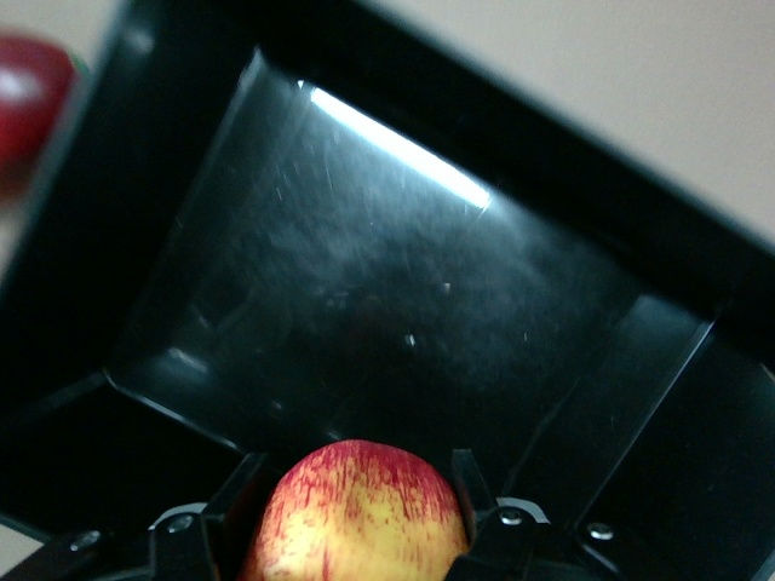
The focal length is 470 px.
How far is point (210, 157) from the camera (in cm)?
25.2
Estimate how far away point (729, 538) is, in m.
0.213
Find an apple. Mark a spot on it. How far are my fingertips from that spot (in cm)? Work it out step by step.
Where the fingertips would meet: at (361, 473), depth ≈ 16.4 cm
Apple: at (357, 515), depth ≈ 11.4 cm
Forward = object depth - fingertip depth = 11.4 - 16.4 = -5.0 cm
Right of the fingertips ≈ 0.2 cm
Down from the fingertips ≈ -0.9 cm
Total distance = √(forward² + right² + down²) = √((-5.0)² + 0.2² + (-0.9)²) = 5.1 cm
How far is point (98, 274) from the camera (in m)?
0.219
